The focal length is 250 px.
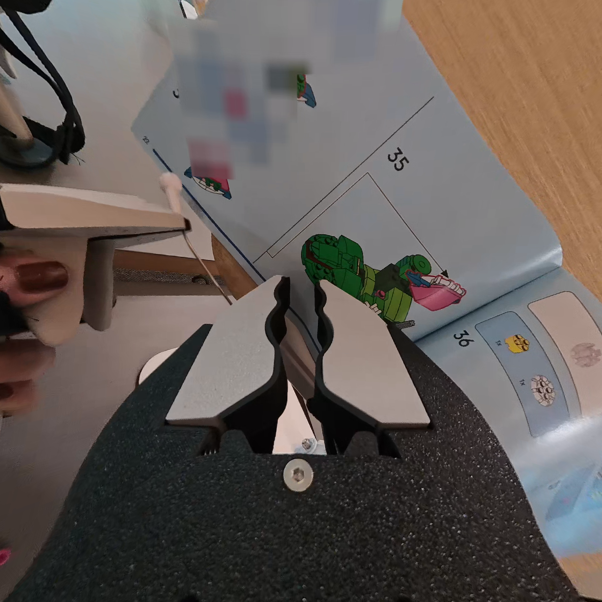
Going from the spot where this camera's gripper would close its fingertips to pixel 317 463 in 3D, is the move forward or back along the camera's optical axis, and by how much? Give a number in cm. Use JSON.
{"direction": "back", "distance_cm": 9.2}

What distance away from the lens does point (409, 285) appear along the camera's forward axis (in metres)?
0.125

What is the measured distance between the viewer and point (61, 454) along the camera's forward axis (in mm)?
181

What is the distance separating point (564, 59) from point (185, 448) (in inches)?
7.29

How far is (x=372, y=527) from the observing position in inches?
1.69

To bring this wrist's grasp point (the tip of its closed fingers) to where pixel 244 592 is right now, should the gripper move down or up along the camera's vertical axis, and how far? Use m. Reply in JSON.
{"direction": "down", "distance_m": 0.052}

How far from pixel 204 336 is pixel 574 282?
0.518ft

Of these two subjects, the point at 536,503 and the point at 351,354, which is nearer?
the point at 351,354

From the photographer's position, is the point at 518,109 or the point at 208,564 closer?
the point at 208,564

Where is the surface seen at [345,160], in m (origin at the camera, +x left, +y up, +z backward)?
(-0.021, 0.068, -0.122)

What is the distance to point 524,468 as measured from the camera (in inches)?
4.41

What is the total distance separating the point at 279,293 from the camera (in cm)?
11.4

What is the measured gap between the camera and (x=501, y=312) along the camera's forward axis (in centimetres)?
11.8

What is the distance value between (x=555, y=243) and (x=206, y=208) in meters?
0.170

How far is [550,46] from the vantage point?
98 millimetres

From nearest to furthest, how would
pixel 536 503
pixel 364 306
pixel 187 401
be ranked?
pixel 187 401, pixel 364 306, pixel 536 503

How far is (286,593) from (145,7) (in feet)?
2.382

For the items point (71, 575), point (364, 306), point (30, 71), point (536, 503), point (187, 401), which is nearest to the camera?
point (71, 575)

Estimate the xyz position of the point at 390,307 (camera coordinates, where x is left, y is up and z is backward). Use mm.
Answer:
(-46, -3, -129)

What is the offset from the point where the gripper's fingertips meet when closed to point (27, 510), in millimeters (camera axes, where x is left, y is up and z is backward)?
(175, -143, -18)

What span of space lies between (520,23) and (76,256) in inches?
7.80

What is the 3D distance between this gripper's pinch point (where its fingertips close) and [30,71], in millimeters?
340

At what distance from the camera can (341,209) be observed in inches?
4.98

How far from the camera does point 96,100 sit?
27.8 cm

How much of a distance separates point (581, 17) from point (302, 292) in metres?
0.152

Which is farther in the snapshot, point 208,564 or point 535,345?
point 535,345

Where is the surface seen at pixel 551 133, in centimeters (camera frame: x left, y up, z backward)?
(-10.4, 6.9, -10.5)
